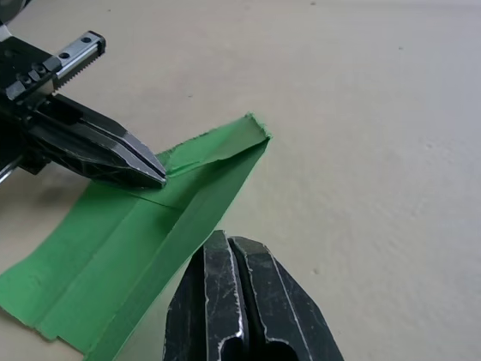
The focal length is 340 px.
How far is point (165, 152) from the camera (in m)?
0.195
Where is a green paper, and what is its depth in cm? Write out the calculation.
Location: (85, 287)
Endpoints: (42, 334), (214, 129)
Apparent span = √((214 − 42)² + (334 − 129)²) = 268 px
Physical span ≈ 13.3 cm
Distance from the camera = focal length × physical span / apparent span = 340 × 13.3 / 268 = 16.9 cm
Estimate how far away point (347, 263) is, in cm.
12.7
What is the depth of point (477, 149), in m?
0.142
